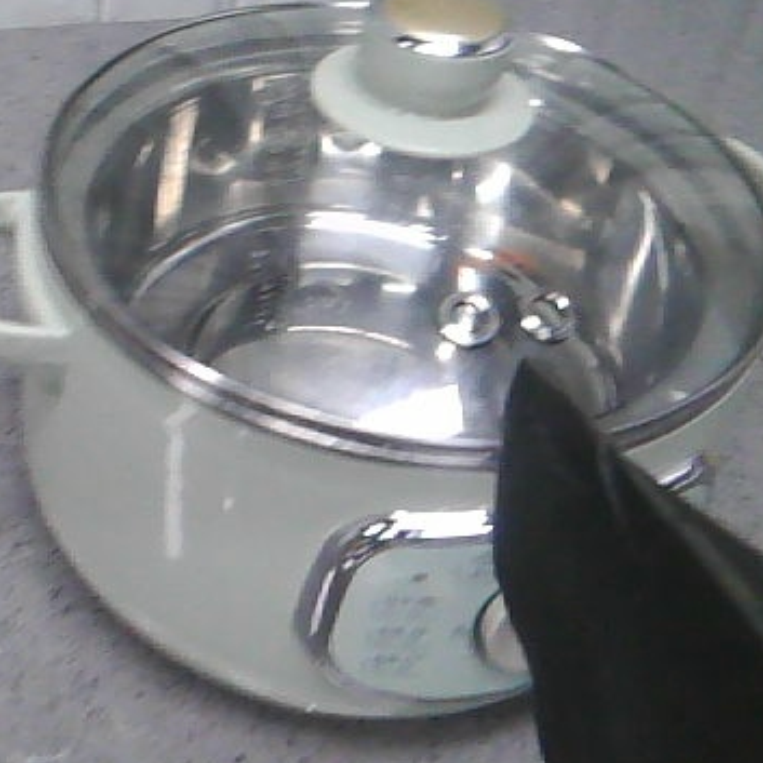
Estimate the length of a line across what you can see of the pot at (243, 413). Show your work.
True span ≈ 26.8 cm
Opposite edges: (106, 600), (573, 46)
Apparent span = √((573 − 106)² + (600 − 46)²) = 725 px
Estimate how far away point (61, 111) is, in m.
0.358
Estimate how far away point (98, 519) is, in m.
0.320
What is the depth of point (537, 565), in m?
0.104
